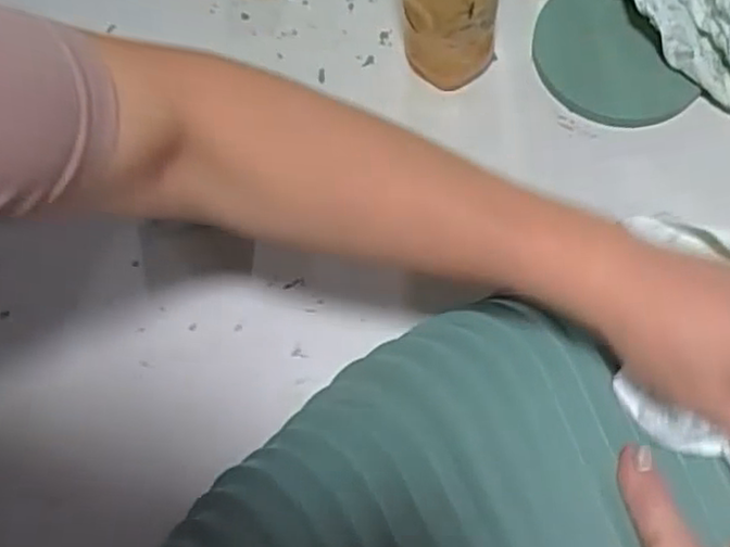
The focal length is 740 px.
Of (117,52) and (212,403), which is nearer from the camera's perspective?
(117,52)

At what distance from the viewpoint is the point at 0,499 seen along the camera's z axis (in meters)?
0.486

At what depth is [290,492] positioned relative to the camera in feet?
1.219

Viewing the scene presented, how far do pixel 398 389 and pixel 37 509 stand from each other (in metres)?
0.251

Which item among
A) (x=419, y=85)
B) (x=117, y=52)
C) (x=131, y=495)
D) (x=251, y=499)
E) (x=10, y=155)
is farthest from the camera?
(x=419, y=85)

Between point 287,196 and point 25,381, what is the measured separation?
282 millimetres

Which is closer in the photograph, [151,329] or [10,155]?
[10,155]

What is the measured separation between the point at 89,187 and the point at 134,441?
0.229 metres

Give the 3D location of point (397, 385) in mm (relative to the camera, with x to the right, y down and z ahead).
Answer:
(18, 59, 391)

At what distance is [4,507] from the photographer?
0.484 metres

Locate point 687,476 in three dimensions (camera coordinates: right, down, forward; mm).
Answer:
(159, 101, 351)

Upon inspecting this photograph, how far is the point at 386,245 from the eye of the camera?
34.3 centimetres

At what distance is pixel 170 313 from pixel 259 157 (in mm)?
239

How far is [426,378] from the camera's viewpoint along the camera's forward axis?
39.0cm

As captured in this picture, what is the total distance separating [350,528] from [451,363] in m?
0.097

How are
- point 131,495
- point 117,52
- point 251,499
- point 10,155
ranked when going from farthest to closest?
point 131,495, point 251,499, point 117,52, point 10,155

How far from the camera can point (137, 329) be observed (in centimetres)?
53.3

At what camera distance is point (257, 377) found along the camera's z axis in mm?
516

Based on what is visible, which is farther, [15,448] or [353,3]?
[353,3]

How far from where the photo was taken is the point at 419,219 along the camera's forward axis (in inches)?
13.01

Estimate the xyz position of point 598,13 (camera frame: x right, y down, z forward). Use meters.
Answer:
(0.208, -0.232, 0.635)

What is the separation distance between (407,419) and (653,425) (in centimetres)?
12.2

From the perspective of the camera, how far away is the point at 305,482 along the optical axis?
14.56 inches
